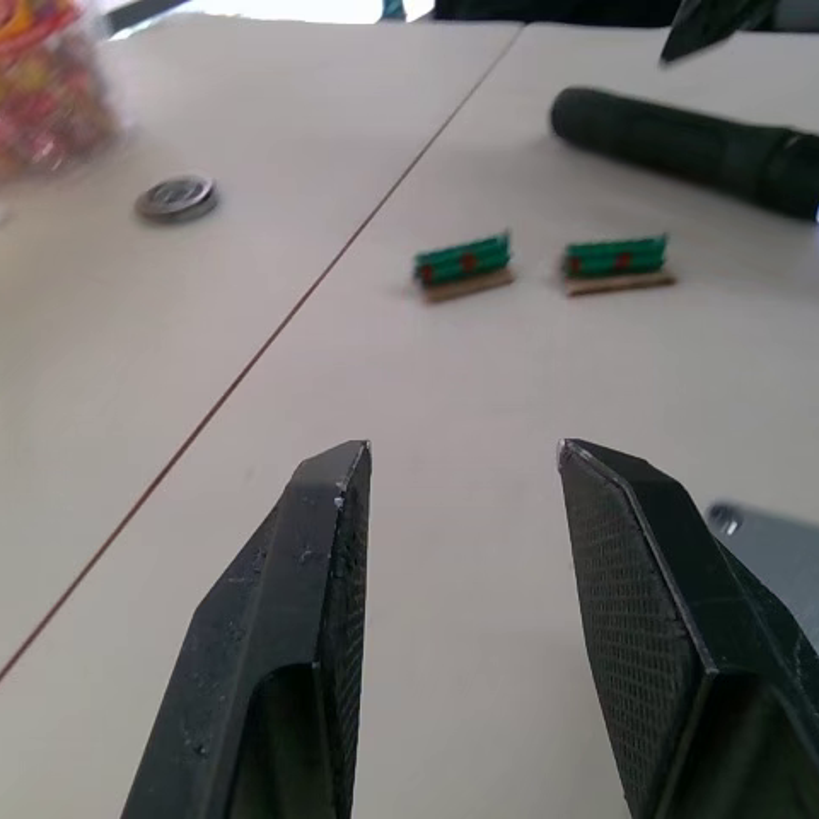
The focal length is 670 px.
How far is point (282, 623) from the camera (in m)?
0.06
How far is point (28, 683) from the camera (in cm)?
20.6
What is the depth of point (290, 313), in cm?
32.7
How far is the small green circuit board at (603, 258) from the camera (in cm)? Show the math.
Real size ≈ 4.8 cm
Edge pixels: (561, 263), (665, 253)
Size in pixels = √((665 - 561)² + (263 - 253)²) = 104 px
Depth = focal length × real size / size in pixels = 670 × 4.8 / 104 = 30.9 cm
